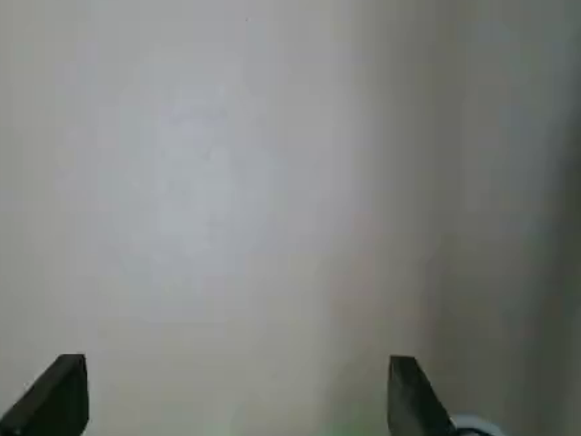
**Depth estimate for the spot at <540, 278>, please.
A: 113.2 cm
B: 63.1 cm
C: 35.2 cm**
B

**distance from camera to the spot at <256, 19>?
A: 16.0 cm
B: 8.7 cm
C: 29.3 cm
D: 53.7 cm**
D

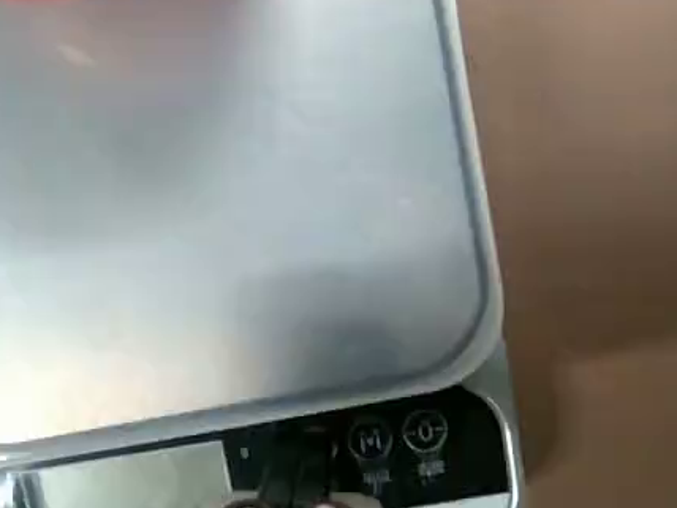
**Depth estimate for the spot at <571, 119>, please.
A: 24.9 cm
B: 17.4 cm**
B

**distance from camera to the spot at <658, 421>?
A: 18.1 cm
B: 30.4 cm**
A

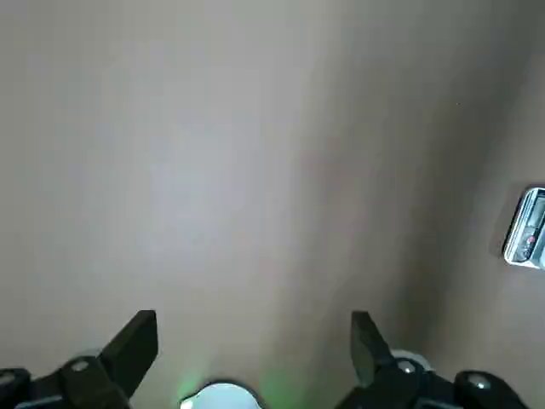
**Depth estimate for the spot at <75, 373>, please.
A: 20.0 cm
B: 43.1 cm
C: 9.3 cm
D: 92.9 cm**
C

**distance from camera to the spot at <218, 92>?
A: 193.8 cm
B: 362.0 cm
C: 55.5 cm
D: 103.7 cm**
C

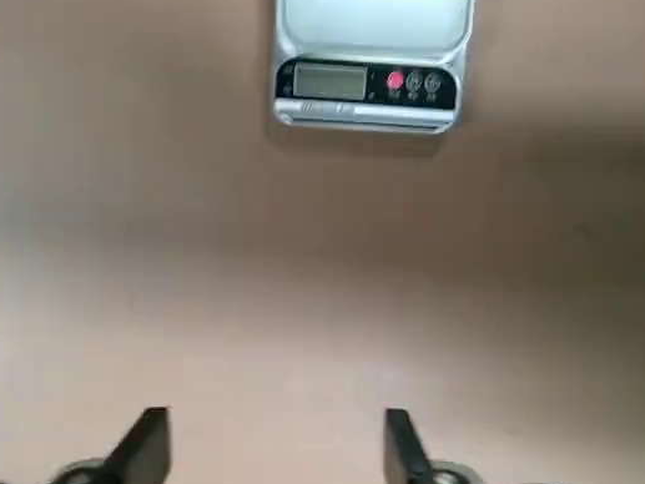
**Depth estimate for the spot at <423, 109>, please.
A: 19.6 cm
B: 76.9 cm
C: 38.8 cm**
C

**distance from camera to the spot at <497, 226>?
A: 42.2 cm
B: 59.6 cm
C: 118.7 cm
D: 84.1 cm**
A

